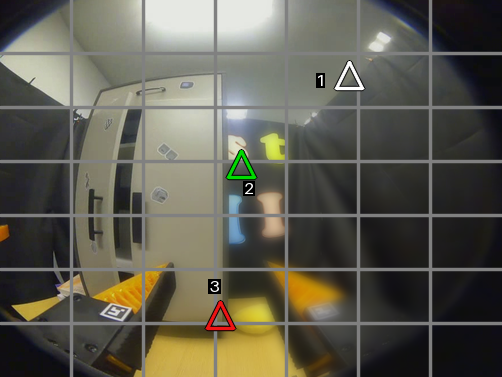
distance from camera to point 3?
About 40.9 centimeters.
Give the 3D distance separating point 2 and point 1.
About 186.7 centimeters.
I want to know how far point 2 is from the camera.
About 110.5 centimeters.
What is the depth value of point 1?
About 152.5 centimeters.
